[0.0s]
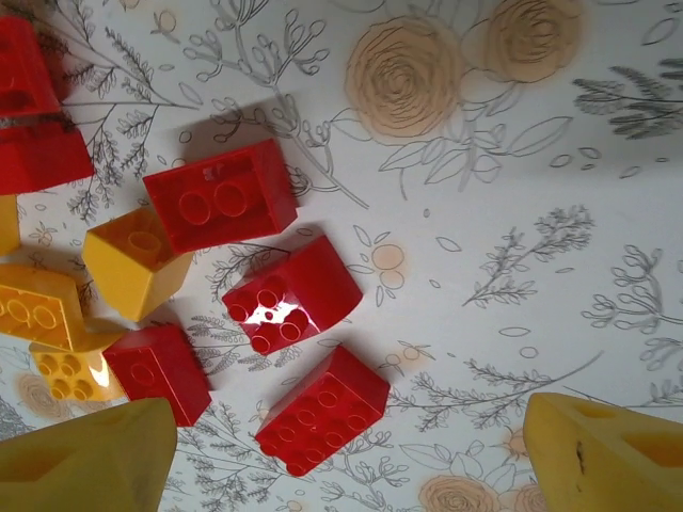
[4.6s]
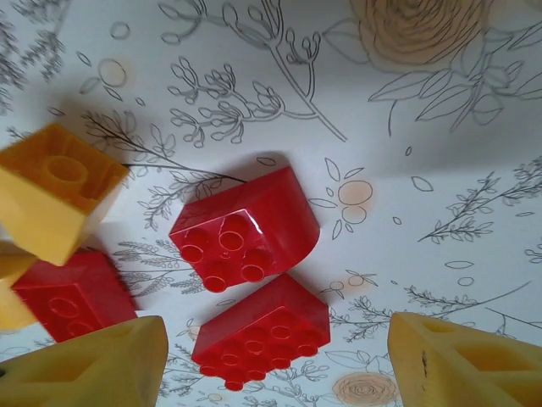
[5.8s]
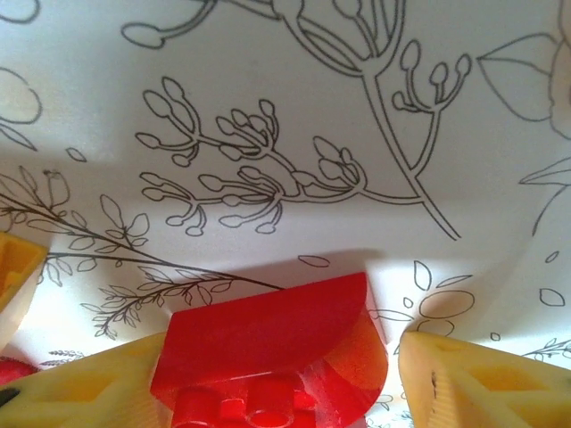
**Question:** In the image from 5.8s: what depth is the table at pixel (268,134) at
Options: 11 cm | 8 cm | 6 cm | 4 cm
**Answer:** 6 cm

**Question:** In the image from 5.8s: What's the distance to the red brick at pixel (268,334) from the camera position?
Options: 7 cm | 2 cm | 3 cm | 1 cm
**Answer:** 7 cm

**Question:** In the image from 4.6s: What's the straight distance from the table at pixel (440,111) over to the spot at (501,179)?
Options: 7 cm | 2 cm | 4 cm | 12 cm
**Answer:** 4 cm

